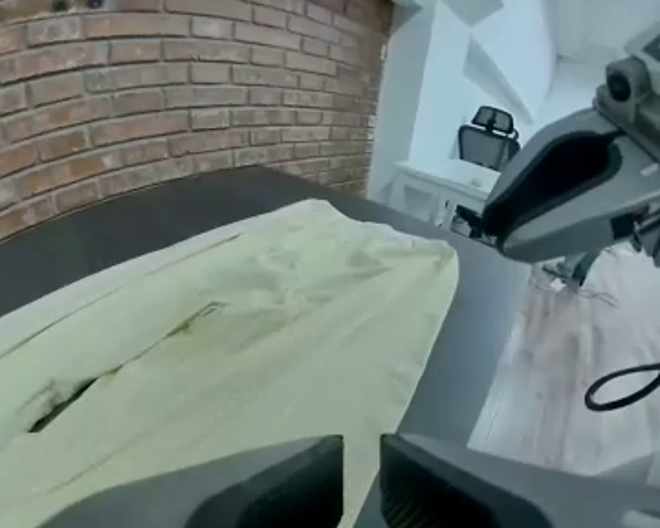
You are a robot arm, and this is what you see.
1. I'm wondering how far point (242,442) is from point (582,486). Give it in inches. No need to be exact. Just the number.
8
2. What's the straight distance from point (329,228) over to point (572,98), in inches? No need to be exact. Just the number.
259
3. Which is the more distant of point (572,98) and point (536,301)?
point (572,98)
